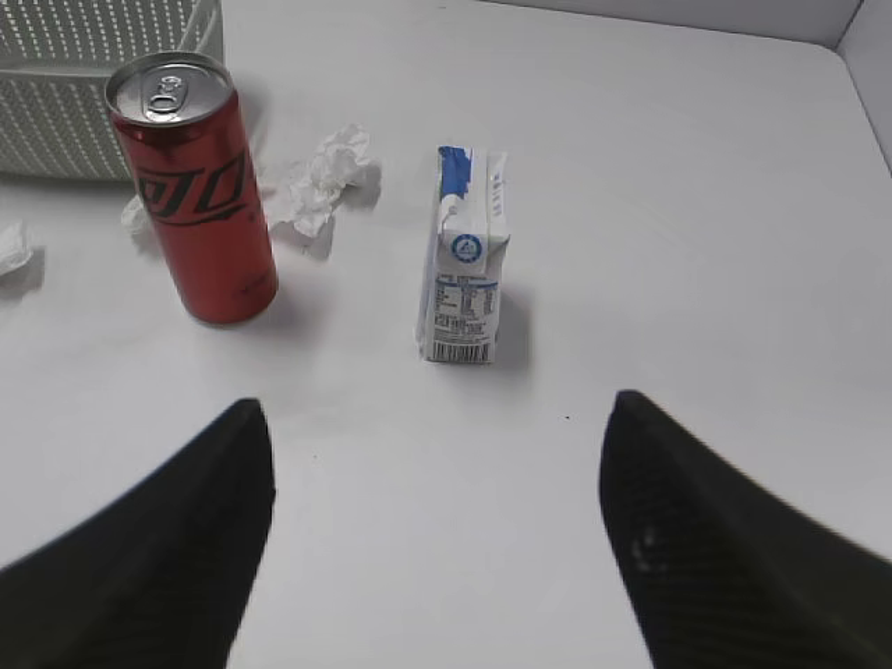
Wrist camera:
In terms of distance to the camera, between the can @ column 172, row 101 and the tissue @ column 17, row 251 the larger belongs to the tissue.
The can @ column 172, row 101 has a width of 5.3 cm.
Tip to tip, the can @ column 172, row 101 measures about 14.5 cm.
